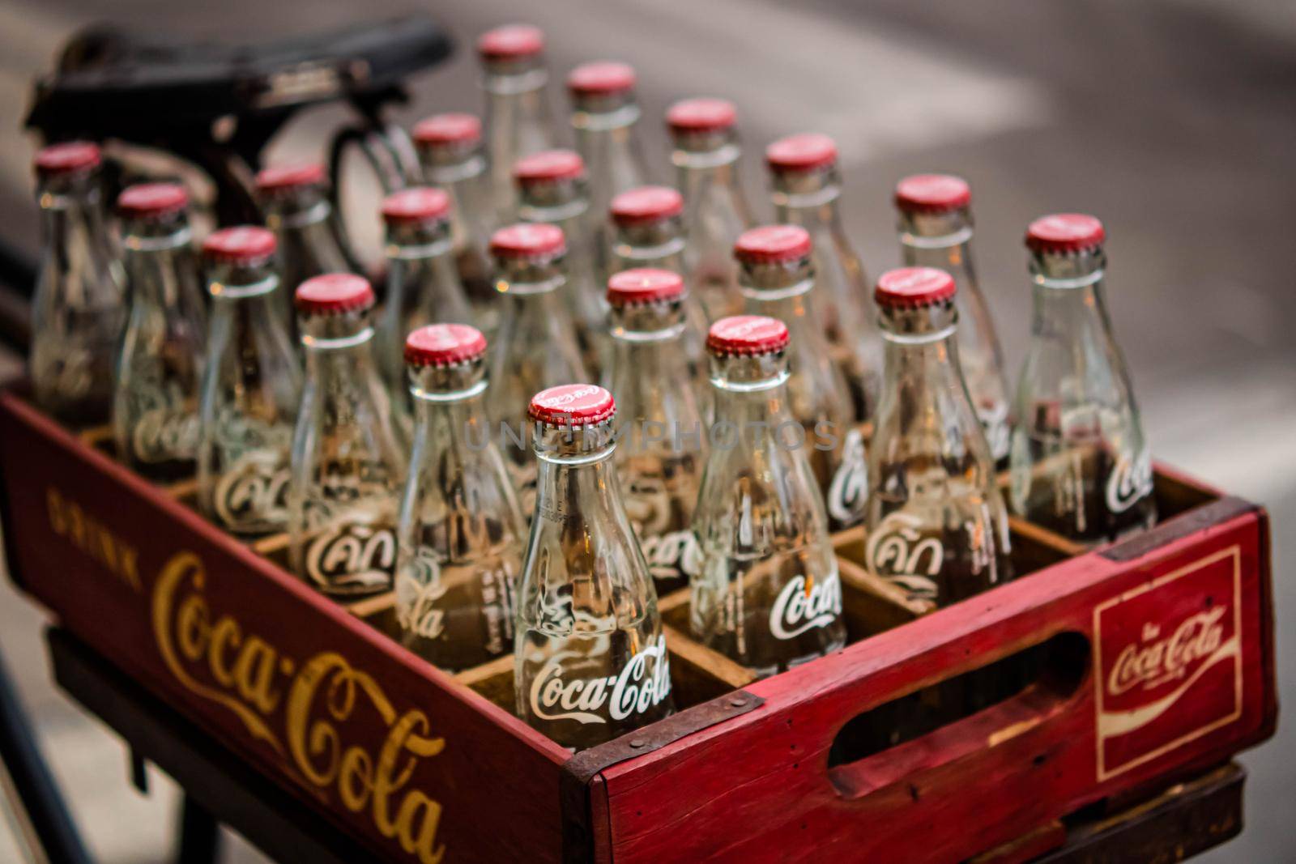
3D distance between the black leather bicycle saddle located at (222,75) and the glass coca-cola bottle located at (586,585) = 43.7 cm
depth reading for the glass coca-cola bottle located at (586,585) = 92.1 cm
deeper object, the crate handle hole vs the black leather bicycle saddle = The black leather bicycle saddle
closer: point (505,142) or point (257,410) = Point (257,410)
point (492,582) z-depth = 99.8 cm
range to the red bottle cap located at (572,406) = 88.3 cm
